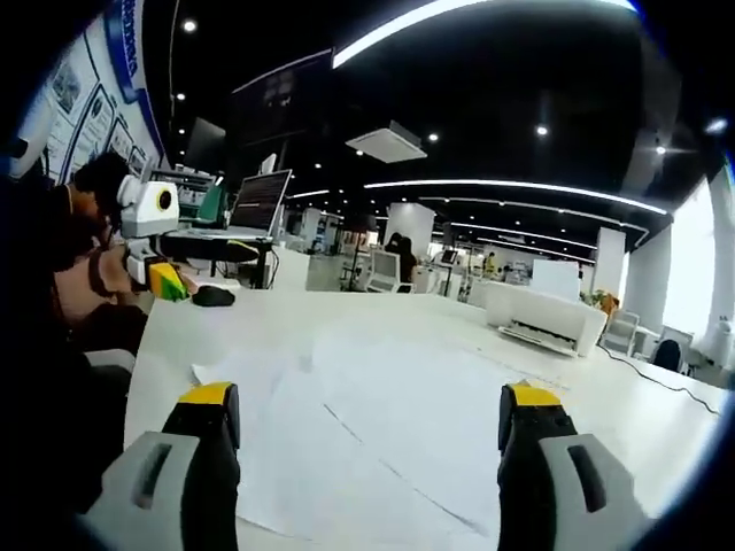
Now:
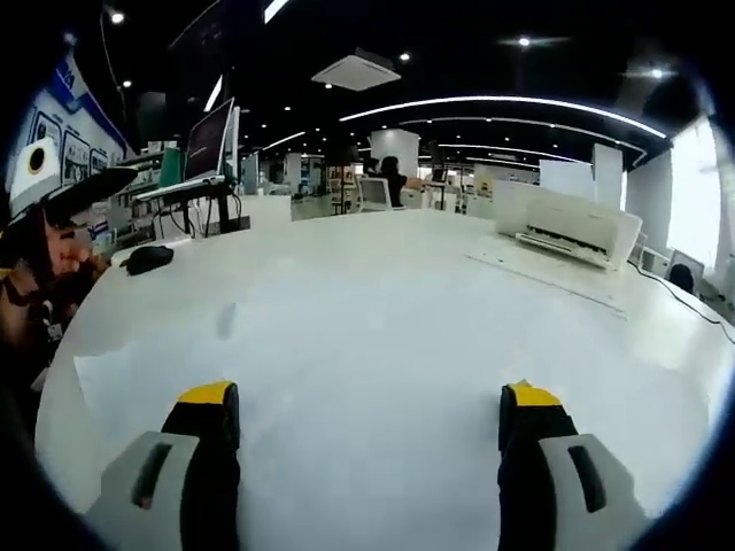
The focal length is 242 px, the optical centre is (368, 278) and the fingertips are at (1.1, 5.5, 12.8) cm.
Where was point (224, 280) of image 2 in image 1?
[277, 332]
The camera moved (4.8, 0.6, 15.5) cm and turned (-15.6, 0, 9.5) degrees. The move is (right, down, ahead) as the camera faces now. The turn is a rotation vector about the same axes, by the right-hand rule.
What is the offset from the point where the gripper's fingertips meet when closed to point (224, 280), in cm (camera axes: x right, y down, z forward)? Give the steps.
Same point in image 1: (277, 332)
Lens distortion: too large to triangulate
Depth by eye: about 24.9 cm
Right of the camera: about -16.9 cm
Down from the camera: about 0.2 cm
Offset = (right, down, depth) - fingertips = (-16.9, 0.2, 24.9) - (1.1, 5.5, 12.8) = (-18.0, -5.3, 12.1) cm
If I closed now, would that point be between the fingertips? no
